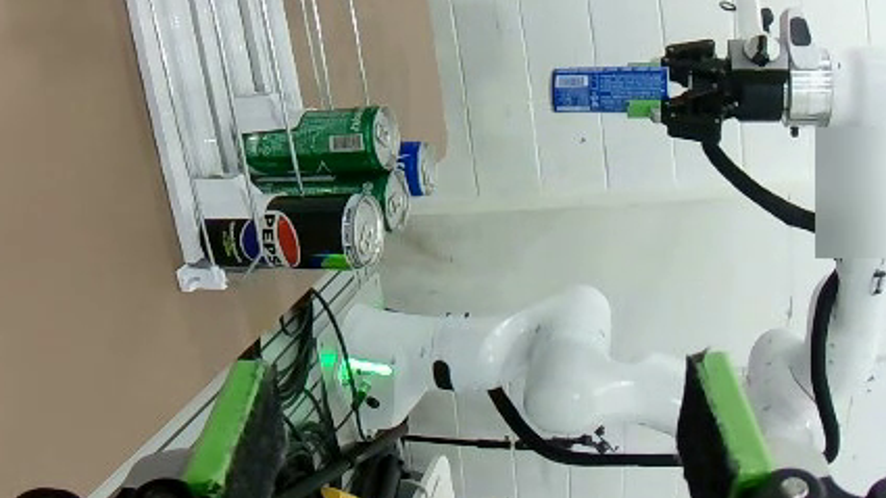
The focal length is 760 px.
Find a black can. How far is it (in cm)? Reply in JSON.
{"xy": [309, 232], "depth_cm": 53.2}
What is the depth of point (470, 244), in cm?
215.6
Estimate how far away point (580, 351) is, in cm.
92.8
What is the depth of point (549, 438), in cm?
95.4
